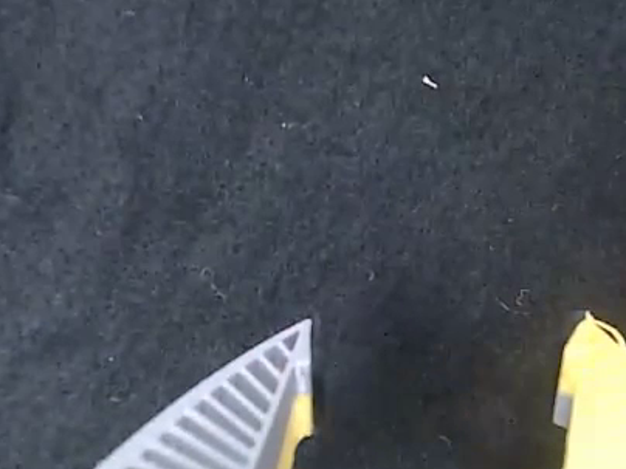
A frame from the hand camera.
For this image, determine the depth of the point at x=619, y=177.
149mm from the camera.
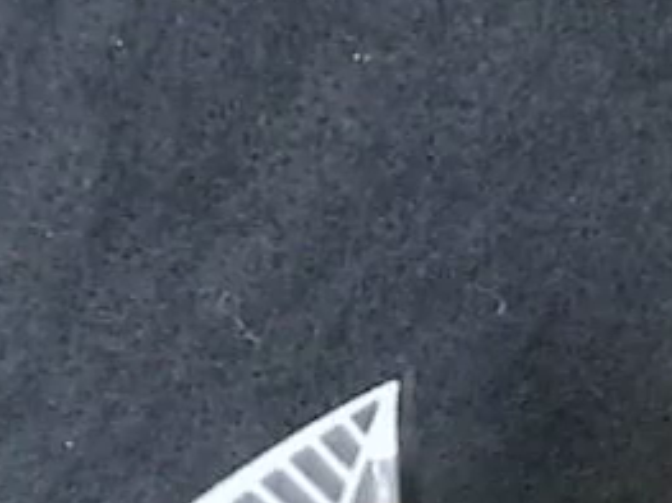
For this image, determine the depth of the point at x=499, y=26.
147mm from the camera.
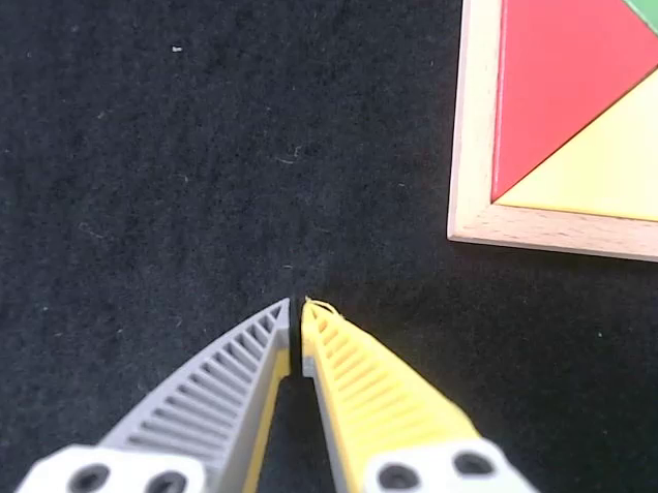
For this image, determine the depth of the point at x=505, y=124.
139mm from the camera.
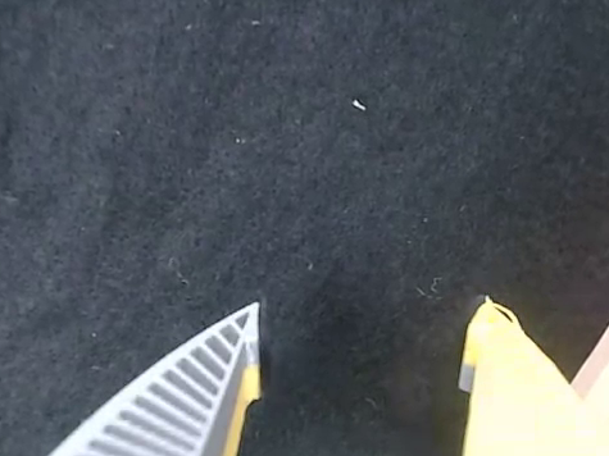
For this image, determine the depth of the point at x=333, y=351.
150mm from the camera.
